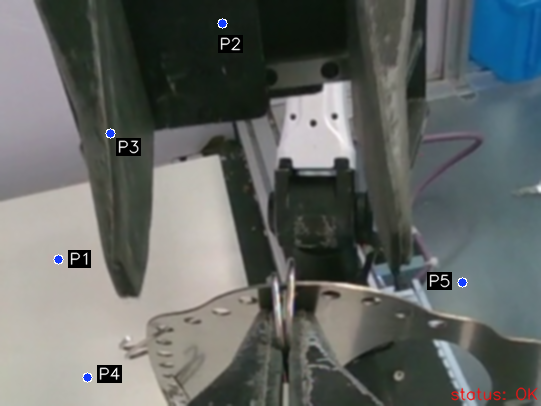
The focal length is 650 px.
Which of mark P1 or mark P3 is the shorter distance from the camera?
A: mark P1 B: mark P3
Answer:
B
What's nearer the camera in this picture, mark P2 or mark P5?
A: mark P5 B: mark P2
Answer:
B
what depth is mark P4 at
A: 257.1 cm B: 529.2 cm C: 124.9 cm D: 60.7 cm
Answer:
D
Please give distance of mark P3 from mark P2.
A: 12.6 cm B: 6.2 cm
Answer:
B
